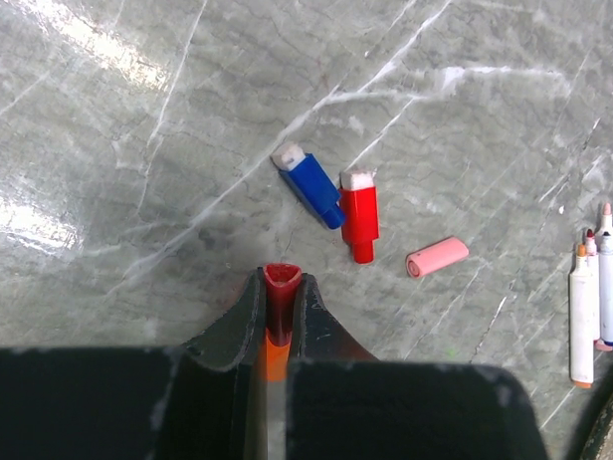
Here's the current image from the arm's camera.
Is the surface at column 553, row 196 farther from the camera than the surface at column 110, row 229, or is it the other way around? the surface at column 553, row 196
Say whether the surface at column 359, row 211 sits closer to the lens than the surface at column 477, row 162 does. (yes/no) yes
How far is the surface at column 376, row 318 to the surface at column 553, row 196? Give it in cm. roughly 13.7 centimeters
